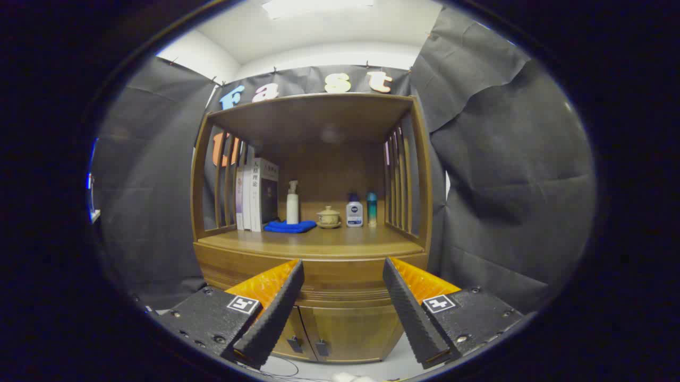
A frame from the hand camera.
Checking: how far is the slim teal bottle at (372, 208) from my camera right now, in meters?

0.645 m

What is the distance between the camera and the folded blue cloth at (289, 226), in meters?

0.523 m

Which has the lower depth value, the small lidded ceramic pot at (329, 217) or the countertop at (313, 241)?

the countertop

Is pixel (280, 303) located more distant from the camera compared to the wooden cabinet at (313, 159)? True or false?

false

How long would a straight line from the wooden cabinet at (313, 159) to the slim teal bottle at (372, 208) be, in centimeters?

32.5 cm

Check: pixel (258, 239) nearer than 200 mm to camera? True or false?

false

